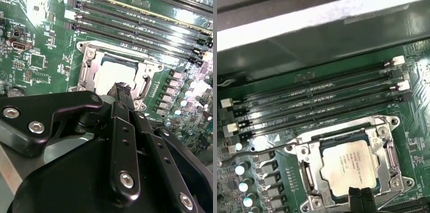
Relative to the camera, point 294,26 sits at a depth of 0.068 metres.
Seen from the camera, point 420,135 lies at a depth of 0.212 metres.
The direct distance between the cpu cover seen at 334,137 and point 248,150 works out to 0.077 metres.
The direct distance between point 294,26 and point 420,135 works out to 0.177 metres.
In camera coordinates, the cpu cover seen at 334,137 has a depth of 0.214 metres.
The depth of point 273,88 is 0.220 metres.
